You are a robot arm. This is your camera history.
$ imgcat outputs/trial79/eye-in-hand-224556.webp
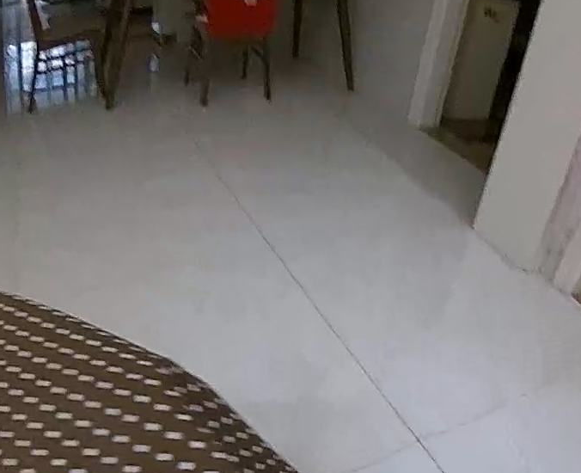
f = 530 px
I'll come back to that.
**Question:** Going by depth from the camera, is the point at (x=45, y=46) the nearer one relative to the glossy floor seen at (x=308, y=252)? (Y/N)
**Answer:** N

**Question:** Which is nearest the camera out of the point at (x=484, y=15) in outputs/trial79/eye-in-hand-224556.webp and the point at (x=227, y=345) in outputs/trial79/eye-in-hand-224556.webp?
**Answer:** The point at (x=227, y=345) in outputs/trial79/eye-in-hand-224556.webp

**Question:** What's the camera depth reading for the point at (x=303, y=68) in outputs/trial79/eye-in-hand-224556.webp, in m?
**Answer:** Approx. 3.81 m

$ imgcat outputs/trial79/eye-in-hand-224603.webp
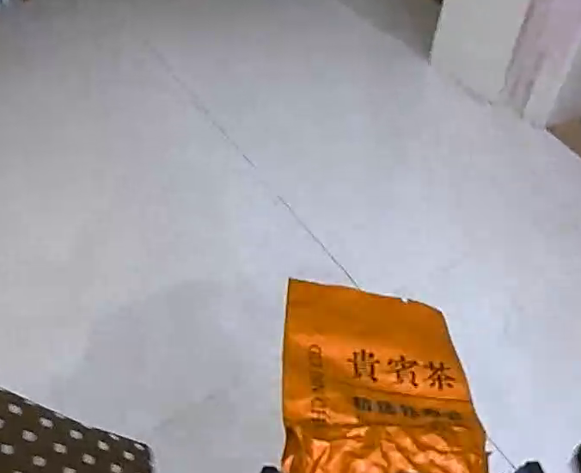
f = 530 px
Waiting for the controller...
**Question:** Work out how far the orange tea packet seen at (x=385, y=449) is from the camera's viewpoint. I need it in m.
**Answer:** Approx. 0.12 m

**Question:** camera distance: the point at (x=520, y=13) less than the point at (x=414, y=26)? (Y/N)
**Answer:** Y

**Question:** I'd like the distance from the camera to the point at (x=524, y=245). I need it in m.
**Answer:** Approx. 1.17 m

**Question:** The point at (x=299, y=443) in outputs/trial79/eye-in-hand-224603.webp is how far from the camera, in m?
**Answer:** Approx. 0.12 m

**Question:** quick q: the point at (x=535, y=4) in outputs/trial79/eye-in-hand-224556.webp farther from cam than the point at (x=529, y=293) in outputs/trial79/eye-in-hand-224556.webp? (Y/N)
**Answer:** Y

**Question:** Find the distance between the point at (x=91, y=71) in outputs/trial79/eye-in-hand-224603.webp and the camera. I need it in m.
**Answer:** Approx. 1.70 m

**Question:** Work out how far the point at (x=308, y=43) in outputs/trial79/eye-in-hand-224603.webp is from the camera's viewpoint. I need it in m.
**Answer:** Approx. 1.81 m

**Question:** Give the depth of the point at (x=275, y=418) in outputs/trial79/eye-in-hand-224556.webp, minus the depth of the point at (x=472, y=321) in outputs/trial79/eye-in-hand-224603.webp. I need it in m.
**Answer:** 0.15 m

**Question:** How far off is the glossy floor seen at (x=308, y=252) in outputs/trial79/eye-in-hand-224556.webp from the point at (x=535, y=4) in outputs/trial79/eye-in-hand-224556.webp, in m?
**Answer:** Approx. 2.21 m

